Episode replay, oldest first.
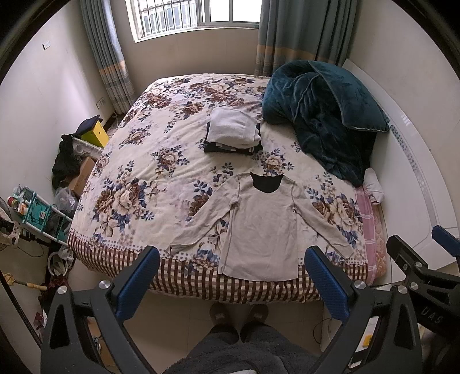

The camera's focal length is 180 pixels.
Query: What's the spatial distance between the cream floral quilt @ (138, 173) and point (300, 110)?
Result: 690 millimeters
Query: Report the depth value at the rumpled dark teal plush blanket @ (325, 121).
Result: 599 millimeters
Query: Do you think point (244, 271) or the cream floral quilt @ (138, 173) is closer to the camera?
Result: Point (244, 271)
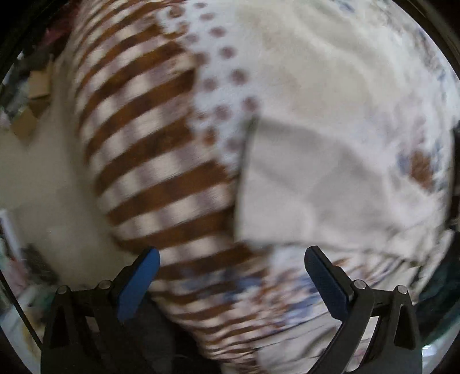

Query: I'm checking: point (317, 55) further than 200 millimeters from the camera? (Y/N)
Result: N
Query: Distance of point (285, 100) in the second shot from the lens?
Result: 96 millimeters
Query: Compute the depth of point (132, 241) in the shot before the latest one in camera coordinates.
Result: 460 millimeters
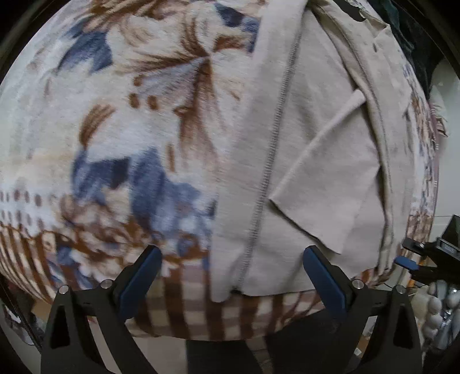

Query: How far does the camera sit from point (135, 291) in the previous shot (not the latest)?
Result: 74 millimeters
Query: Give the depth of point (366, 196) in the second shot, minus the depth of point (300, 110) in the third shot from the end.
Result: -501 millimeters
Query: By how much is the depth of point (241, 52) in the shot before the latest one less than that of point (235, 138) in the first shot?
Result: 494 millimeters
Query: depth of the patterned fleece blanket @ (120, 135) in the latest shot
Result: 95 millimeters
